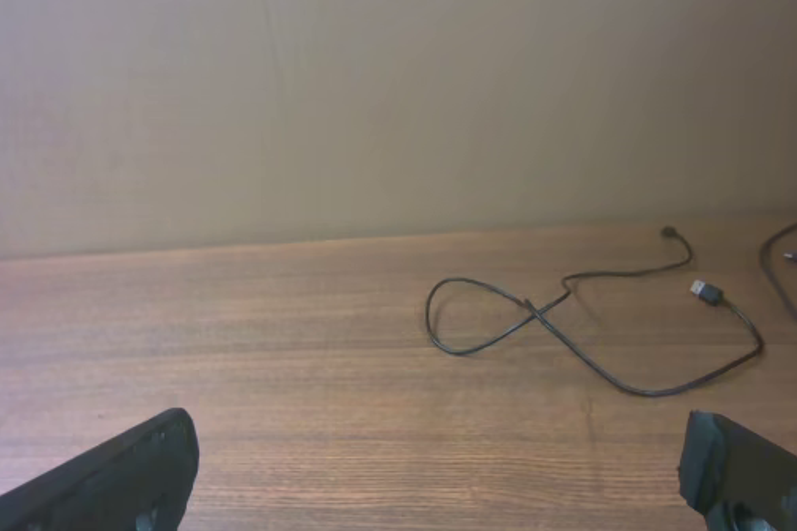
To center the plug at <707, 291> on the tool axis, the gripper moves 22.6 centimeters to the right and 15.0 centimeters down.
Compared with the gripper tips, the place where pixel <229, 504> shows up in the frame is lower.
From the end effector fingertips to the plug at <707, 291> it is 42.1 centimeters.
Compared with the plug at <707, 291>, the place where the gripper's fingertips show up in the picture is lower.
